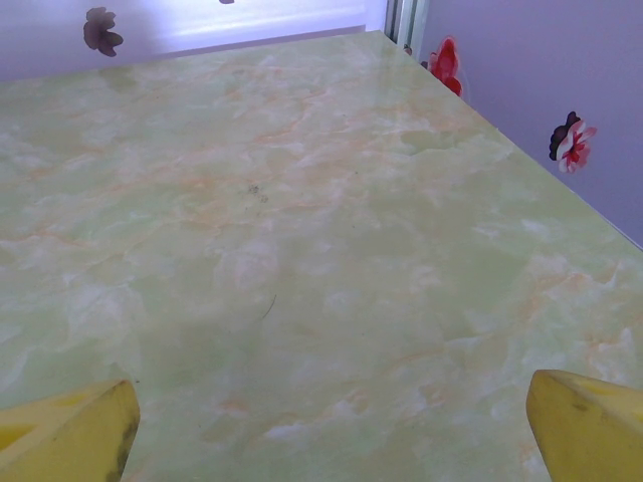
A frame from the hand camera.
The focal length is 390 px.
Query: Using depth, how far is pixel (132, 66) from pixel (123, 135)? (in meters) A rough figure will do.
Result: 0.12 m
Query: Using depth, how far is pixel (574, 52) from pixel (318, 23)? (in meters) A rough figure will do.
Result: 0.26 m
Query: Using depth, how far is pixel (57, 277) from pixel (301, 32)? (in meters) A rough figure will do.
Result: 0.36 m
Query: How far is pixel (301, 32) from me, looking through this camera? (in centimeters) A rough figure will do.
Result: 43 cm
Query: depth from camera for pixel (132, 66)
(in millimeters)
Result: 363 mm
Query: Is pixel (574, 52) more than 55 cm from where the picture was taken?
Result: No
